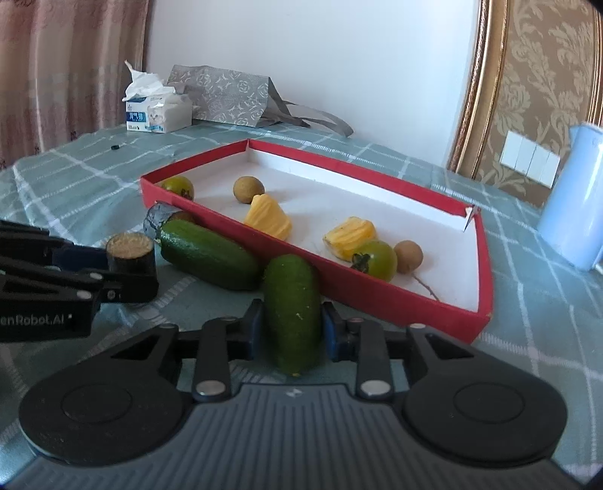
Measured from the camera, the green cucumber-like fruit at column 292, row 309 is thirteen centimetres away.
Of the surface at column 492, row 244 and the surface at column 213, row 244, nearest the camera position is the surface at column 213, row 244.
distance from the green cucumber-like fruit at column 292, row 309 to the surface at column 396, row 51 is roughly seventy-eight centimetres
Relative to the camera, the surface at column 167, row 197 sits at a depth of twenty-two centimetres.
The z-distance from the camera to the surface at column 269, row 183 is thirty-three centimetres.
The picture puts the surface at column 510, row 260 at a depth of twenty-seven centimetres.
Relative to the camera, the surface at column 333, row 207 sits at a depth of thirty centimetres.
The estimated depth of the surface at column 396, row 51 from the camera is sixty centimetres.
